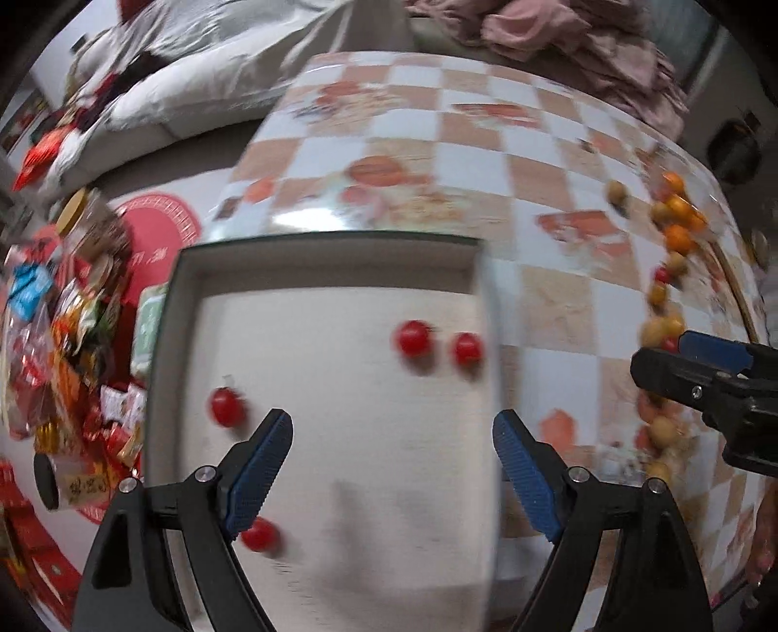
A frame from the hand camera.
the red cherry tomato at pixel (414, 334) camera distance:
16.6 centimeters.
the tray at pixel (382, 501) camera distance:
15.5 centimeters.
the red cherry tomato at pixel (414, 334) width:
2.1 centimeters.
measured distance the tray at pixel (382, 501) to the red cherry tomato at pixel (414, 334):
9.9 centimeters.
